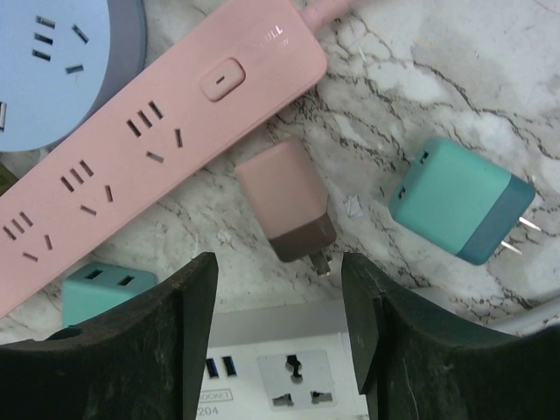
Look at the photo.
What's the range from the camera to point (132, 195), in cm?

I'd say 16.8 centimeters.

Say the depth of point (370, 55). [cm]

16.5 centimeters or so.

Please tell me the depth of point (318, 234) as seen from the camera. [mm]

Estimated at 149 millimeters.

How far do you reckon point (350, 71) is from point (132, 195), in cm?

Around 11.1 centimeters.

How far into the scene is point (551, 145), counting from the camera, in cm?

The camera is 16.4 centimeters from point (551, 145).

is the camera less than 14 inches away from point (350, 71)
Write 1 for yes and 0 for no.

1

